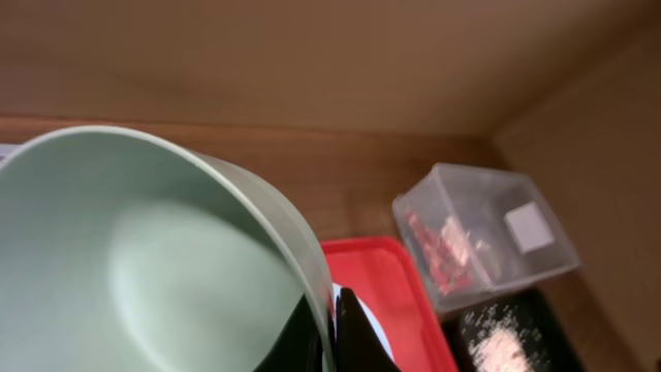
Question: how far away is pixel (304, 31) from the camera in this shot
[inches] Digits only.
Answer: 14.0

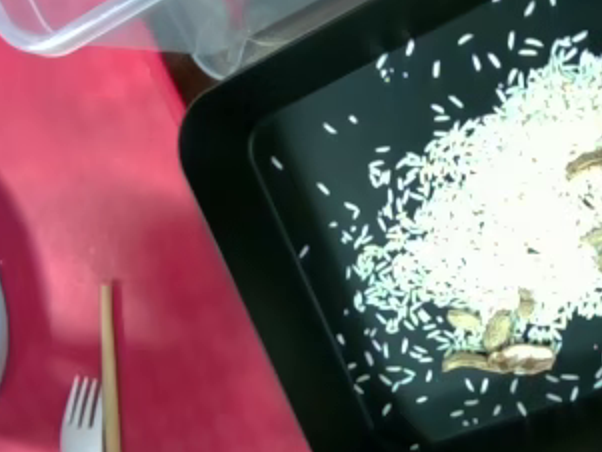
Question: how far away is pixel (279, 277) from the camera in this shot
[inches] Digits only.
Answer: 11.4

